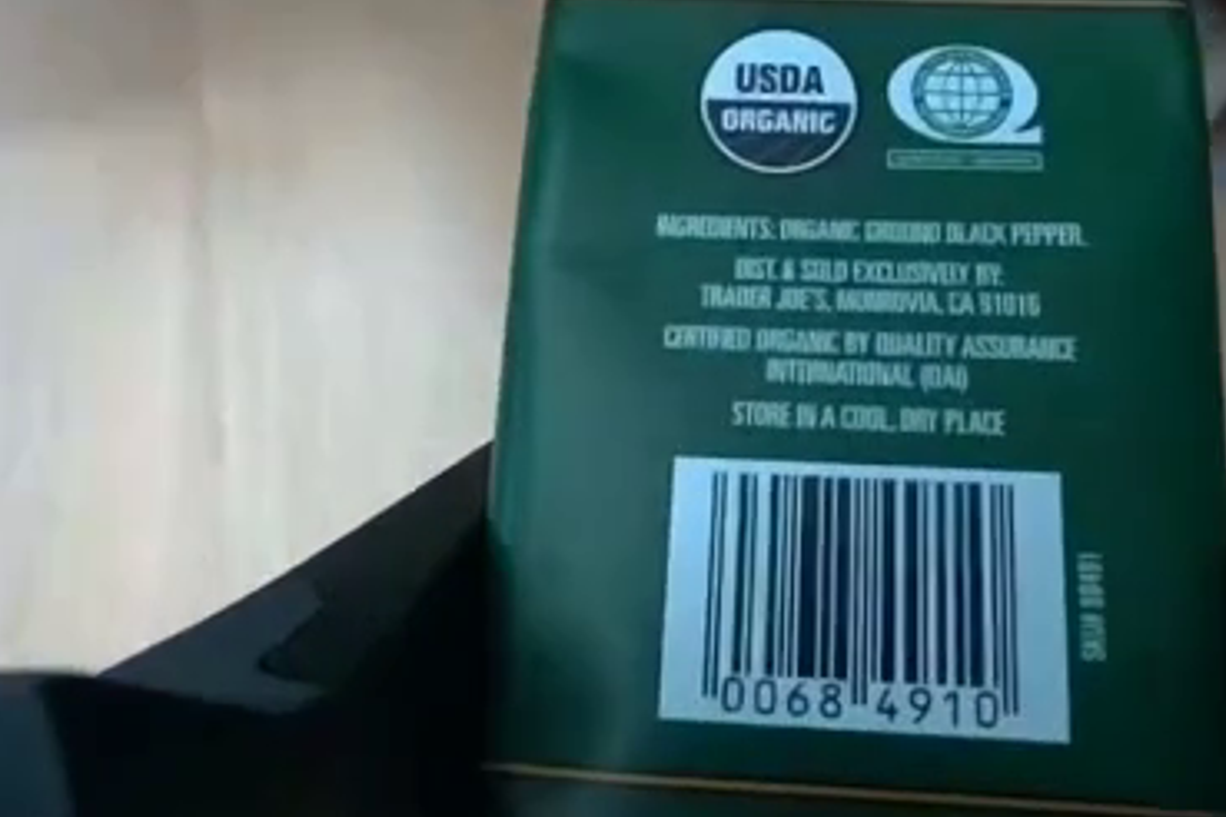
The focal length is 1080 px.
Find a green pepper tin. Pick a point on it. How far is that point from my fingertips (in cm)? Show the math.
Where the fingertips would meet: pixel (790, 491), depth ≈ 11.0 cm
Green pepper tin: pixel (862, 509), depth ≈ 7.6 cm
Forward = object depth − fingertip depth = 7.6 − 11.0 = -3.4 cm
Right of the fingertips ≈ 0.2 cm
Down from the fingertips ≈ -0.5 cm
Distance = √(forward² + right² + down²) = √((-3.4)² + 0.2² + (-0.5)²) = 3.4 cm
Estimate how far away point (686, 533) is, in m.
0.077
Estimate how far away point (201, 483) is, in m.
0.129
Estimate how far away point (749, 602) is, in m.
0.075
